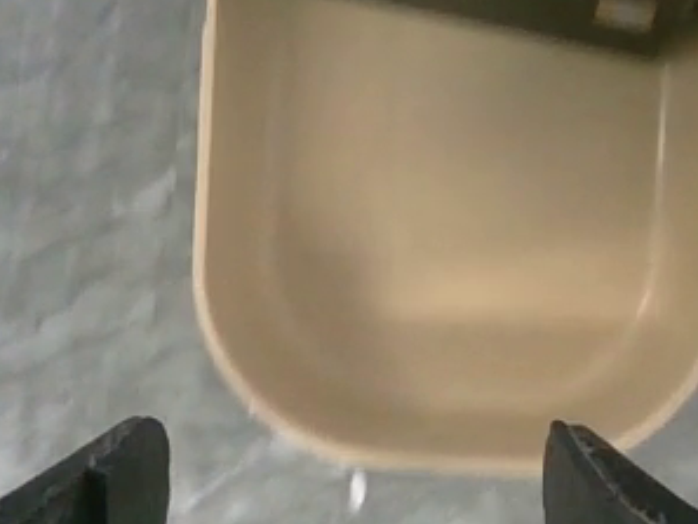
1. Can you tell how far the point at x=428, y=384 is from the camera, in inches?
9.3 inches
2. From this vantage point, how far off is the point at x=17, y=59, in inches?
9.6 inches
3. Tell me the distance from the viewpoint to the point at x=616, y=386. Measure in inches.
8.8 inches
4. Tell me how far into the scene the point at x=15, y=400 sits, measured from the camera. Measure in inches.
9.8 inches
